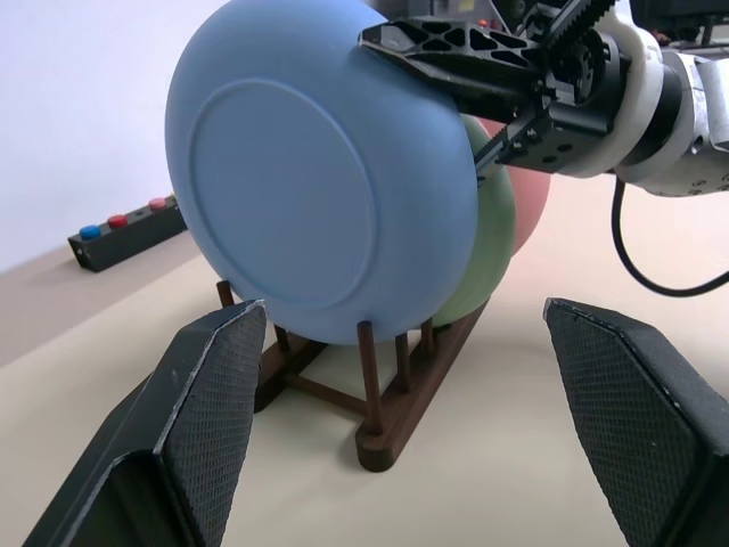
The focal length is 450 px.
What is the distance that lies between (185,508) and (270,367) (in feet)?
0.835

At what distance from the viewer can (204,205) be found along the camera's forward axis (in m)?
0.238

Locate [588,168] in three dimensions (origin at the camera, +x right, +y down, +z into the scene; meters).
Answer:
(0.105, -0.051, 0.212)

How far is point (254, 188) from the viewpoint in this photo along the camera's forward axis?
214mm

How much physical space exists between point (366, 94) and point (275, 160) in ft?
0.174

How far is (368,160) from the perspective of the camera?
0.178 m

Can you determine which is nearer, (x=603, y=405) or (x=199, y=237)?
(x=603, y=405)

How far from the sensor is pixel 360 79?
0.170 metres

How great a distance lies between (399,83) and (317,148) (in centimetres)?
4.2

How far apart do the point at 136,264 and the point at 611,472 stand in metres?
0.556

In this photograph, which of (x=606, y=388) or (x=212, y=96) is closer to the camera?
(x=606, y=388)

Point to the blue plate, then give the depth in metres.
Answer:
[320,171], 0.191 metres

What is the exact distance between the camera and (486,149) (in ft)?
0.662

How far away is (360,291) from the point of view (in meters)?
0.214

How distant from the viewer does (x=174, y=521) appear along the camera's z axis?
0.203 feet

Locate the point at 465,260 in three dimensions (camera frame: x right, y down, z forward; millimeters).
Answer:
(46, -7, 207)

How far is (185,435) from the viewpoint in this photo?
0.202 ft

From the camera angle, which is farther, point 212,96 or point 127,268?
point 127,268
